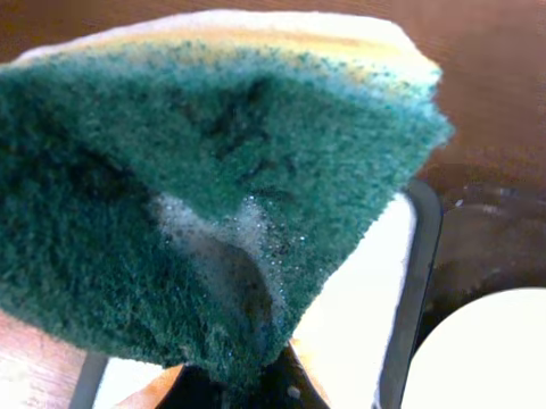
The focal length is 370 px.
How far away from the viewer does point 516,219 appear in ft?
0.900

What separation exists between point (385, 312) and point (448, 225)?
8.1 cm

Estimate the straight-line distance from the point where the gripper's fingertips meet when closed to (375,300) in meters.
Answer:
0.172

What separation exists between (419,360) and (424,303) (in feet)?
0.123

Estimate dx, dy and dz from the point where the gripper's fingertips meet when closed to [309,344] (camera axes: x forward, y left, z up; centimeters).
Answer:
(14.9, -3.2, -5.8)

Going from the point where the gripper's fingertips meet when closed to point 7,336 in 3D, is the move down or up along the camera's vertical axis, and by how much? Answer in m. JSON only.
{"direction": "down", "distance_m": 0.064}

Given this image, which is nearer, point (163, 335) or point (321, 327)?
point (163, 335)

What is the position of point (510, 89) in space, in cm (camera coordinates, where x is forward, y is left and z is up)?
(29.5, -18.2, 8.9)

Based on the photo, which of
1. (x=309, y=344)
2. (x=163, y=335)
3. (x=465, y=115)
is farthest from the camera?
(x=465, y=115)

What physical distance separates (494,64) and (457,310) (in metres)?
0.193

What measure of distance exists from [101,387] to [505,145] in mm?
336

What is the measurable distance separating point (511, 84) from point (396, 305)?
7.68 inches

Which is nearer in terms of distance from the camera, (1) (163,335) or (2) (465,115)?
(1) (163,335)

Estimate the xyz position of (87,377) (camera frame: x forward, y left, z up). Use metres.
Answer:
(0.236, 0.124, -0.116)

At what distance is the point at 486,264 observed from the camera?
0.268 meters

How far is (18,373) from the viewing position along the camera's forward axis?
0.253 metres

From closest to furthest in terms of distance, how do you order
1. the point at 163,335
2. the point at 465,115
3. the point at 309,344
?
the point at 163,335 → the point at 309,344 → the point at 465,115

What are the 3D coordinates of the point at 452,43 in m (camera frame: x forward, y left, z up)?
(0.302, -0.141, 0.128)

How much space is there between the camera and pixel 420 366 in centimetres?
25.2

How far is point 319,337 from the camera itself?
24.4 centimetres

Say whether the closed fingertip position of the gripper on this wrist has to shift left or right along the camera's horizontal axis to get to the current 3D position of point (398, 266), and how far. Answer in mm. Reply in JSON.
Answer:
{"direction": "right", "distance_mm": 91}

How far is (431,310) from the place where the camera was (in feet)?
0.859

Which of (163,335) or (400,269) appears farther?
(400,269)

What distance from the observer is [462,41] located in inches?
11.90

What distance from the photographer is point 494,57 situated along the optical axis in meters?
0.300

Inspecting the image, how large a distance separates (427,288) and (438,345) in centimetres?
4.0

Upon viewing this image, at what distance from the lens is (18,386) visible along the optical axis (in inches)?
9.88
